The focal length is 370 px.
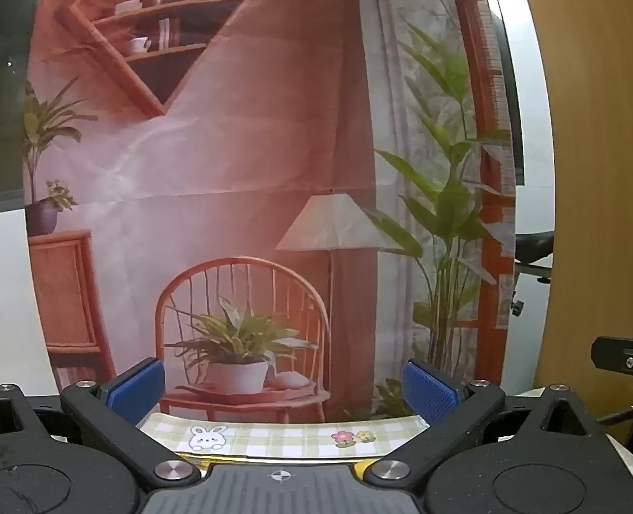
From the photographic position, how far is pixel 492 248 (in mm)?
842

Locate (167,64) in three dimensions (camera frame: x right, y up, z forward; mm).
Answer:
(-318, 433, 687)

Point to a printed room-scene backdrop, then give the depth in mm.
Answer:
[239,189], 752 mm

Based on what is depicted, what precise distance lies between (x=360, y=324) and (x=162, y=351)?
0.464 m

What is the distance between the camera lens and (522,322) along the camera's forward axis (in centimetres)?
116.4

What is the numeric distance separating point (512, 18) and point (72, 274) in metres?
1.792

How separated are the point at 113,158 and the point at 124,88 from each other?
16.5cm

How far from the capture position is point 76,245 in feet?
2.341

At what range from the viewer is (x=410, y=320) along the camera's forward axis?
0.844 metres

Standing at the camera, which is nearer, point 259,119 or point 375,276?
point 259,119

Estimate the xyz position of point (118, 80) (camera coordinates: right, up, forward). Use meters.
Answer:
(-0.435, 0.410, 0.678)

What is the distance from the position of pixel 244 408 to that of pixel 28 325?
0.811 m

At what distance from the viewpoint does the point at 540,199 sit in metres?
1.197

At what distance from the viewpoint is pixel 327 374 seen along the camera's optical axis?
0.845m

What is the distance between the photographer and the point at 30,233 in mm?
692

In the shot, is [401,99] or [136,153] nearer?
[136,153]

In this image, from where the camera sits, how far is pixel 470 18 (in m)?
0.754

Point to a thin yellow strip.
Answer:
(215,458)
